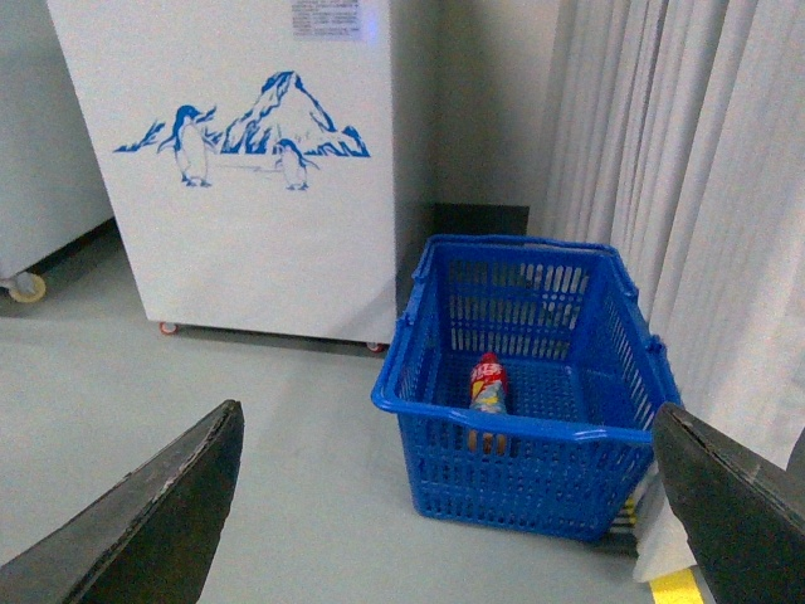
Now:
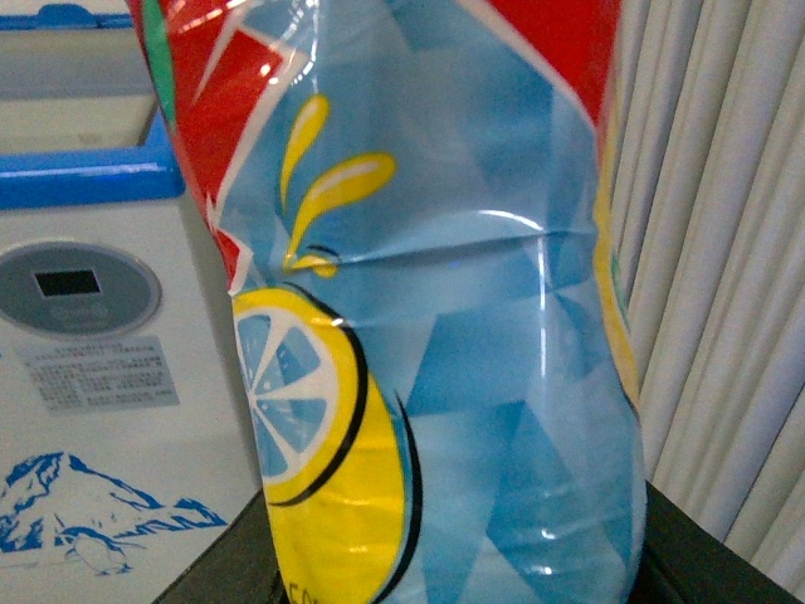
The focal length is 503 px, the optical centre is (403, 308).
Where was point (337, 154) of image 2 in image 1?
out of view
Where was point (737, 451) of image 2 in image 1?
out of view
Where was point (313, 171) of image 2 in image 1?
out of view
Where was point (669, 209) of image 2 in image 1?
out of view
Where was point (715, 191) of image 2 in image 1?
out of view
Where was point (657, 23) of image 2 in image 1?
out of view
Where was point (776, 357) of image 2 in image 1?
out of view
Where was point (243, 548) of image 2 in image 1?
on the gripper
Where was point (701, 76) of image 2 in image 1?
out of view
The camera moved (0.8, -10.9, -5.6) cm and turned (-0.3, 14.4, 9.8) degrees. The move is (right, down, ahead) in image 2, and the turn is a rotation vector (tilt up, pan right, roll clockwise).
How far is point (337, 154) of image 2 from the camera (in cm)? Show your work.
Same point in image 1: out of view, so can't triangulate
Depth ≈ 6.0 cm
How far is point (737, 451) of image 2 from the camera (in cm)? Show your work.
Same point in image 1: out of view, so can't triangulate
Depth ≈ 40.4 cm
